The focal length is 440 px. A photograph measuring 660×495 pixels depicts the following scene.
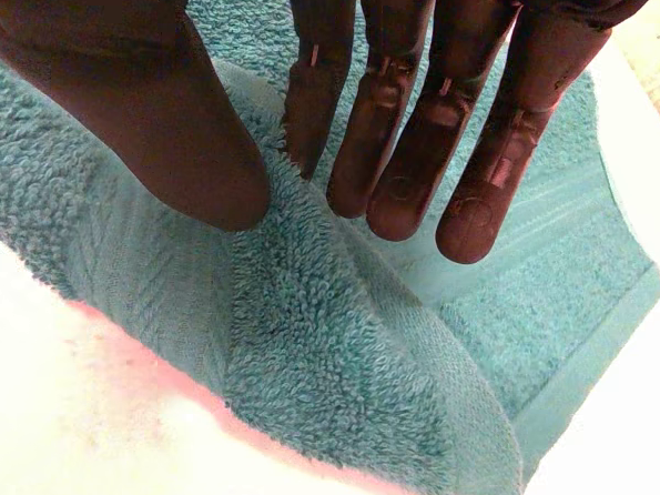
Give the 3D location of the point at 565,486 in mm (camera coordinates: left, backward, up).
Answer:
(-98, -179, -100)

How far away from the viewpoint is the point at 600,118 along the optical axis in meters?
0.388

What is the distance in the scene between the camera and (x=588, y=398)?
207 mm

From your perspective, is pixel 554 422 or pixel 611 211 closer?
pixel 554 422

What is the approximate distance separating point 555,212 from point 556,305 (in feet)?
0.219

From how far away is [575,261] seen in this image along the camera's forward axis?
0.249 metres

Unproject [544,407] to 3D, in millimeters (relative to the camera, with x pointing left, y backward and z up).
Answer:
(-94, -191, -71)

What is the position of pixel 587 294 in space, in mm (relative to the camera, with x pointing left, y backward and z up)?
(-143, -241, -26)

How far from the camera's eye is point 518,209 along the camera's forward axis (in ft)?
0.793

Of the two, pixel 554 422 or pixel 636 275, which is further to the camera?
pixel 636 275

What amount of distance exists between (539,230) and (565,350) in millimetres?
68

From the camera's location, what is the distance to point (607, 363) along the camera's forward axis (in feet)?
0.740

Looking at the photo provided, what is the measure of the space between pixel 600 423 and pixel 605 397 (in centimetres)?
1.5

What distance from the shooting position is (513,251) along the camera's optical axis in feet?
0.730

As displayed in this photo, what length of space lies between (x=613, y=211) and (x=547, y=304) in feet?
0.454

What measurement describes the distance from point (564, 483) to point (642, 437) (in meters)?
0.068

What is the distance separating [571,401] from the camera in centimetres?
20.1

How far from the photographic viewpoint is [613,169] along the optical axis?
0.348m

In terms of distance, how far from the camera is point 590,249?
265 millimetres

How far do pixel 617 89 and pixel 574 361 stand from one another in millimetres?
386
